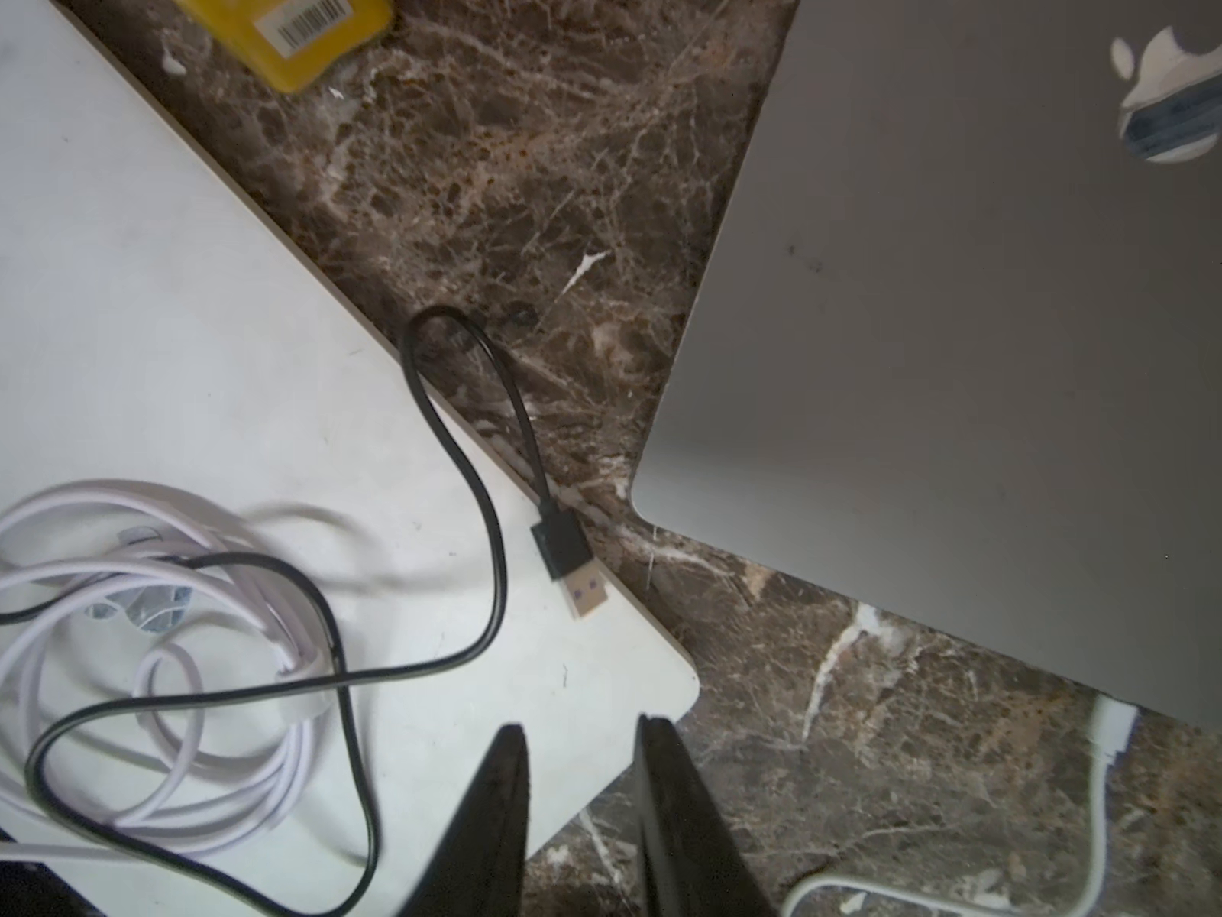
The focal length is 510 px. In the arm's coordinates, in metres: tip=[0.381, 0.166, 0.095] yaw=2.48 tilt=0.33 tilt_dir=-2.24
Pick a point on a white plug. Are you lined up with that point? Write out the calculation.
White plug: pixel (1111, 727)
Spot straight below the gripper: (586, 601)
Error right in the image ~ 0.174 m
Error up in the image ~ -0.042 m
Image right, in the arm's axes = (cos(yaw), sin(yaw)) = (cos(2.48), sin(2.48)) = (-0.789, 0.614)
Image up, in the arm's axes = (-sin(yaw), cos(yaw)) = (-0.614, -0.789)
Move = error right * image right + error up * image up = 0.174 * (-0.789, 0.614) + (-0.042) * (-0.614, -0.789) = (-0.111, 0.140) m
New position = tip + move = (0.381, 0.166) + (-0.111, 0.140) = (0.270, 0.306) m
Distance to move = sqrt((-0.111)**2 + 0.140**2) = 0.179 m
Lined up (within 0.02 m)? 0.179 >= 0.02, so no
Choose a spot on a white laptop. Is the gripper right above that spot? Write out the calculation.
White laptop: pixel (92, 319)
Spot straight below the gripper: (586, 601)
Error right in the image ~ -0.146 m
Error up in the image ~ 0.080 m
Image right, in the arm's axes = (cos(yaw), sin(yaw)) = (cos(2.48), sin(2.48)) = (-0.789, 0.614)
Image up, in the arm's axes = (-sin(yaw), cos(yaw)) = (-0.614, -0.789)
Move = error right * image right + error up * image up = -0.146 * (-0.789, 0.614) + 0.080 * (-0.614, -0.789) = (0.066, -0.153) m
New position = tip + move = (0.381, 0.166) + (0.066, -0.153) = (0.447, 0.013) m
Distance to move = sqrt(0.066**2 + (-0.153)**2) = 0.167 m
Lined up (within 0.02 m)? 0.167 >= 0.02, so no
